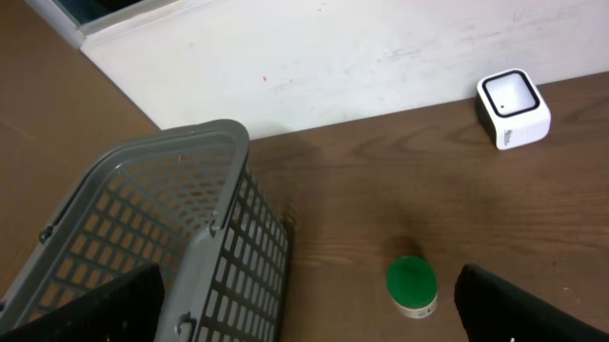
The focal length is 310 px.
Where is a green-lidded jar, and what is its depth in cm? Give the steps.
Pixel: (411, 275)
Edge pixels: (387, 286), (437, 286)
Size in the image = 437 - 387 = 50 px
Physical size ~ 6.4 cm
Depth = focal length * physical size / size in the image = 310 * 6.4 / 50 = 39.7 cm
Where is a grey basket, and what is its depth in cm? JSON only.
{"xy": [166, 205], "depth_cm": 57.8}
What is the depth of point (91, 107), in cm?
65.4
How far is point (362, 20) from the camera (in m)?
0.553
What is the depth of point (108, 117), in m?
0.686
